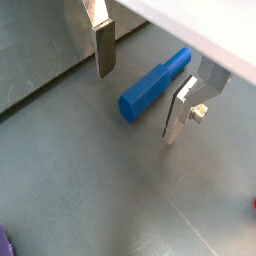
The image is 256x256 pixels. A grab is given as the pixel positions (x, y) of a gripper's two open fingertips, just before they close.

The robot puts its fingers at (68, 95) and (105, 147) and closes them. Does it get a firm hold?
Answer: No

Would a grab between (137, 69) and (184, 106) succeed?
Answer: Yes

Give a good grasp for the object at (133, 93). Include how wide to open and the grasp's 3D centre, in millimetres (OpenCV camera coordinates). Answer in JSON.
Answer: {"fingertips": [[117, 122], [171, 81]], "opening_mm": 74, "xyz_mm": [22, -22, 159]}

